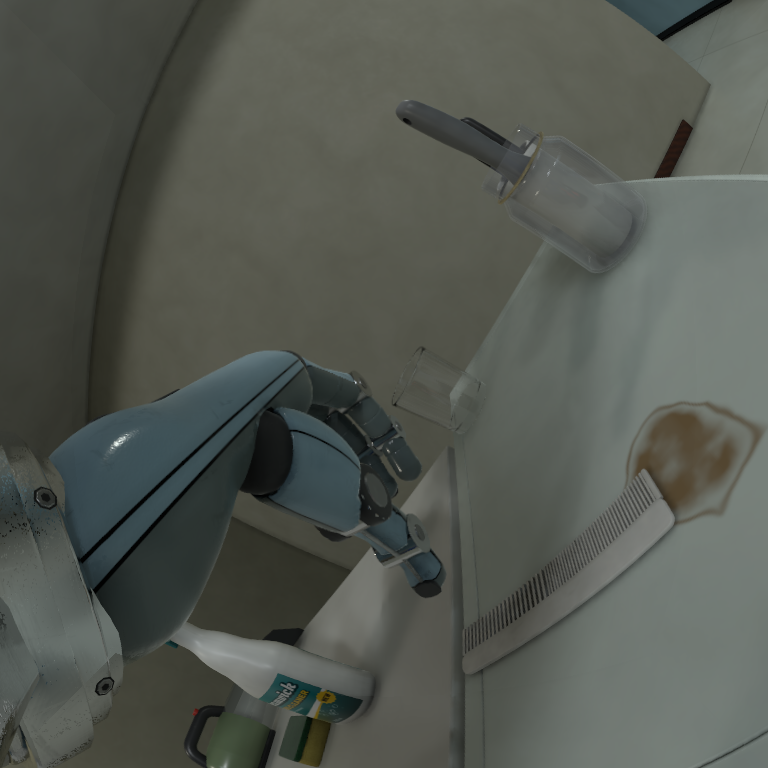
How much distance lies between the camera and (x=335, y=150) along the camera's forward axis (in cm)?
162.6

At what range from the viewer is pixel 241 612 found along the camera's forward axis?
2096 millimetres

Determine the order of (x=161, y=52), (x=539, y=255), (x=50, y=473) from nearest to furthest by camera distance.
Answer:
(x=50, y=473) → (x=539, y=255) → (x=161, y=52)

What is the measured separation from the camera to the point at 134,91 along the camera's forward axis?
1.38 m

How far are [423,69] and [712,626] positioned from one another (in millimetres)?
2022

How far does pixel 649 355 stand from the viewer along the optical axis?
0.684 feet

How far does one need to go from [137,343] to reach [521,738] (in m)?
2.64

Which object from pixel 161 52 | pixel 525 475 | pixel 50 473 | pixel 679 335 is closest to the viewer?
pixel 50 473

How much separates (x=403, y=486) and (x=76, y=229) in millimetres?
2439

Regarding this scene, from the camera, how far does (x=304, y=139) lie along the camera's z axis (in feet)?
5.29

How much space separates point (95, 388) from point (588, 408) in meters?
3.08

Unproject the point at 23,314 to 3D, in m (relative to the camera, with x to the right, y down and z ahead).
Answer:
(-1.882, -0.363, 1.452)

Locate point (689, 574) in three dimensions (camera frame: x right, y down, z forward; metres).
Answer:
(0.127, 0.079, 0.117)

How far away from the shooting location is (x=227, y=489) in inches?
3.00

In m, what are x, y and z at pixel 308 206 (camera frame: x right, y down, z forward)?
(-0.361, -0.849, 1.753)

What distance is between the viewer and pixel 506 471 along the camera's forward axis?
12.81 inches

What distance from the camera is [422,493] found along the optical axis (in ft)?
1.66

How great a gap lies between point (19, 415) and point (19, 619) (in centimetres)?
270.1

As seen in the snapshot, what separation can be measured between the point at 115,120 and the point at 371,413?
227.6cm

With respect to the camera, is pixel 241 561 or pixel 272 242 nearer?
pixel 272 242

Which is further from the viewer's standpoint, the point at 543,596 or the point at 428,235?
the point at 428,235

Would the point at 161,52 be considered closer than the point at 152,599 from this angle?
No

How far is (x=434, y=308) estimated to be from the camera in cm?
190.5
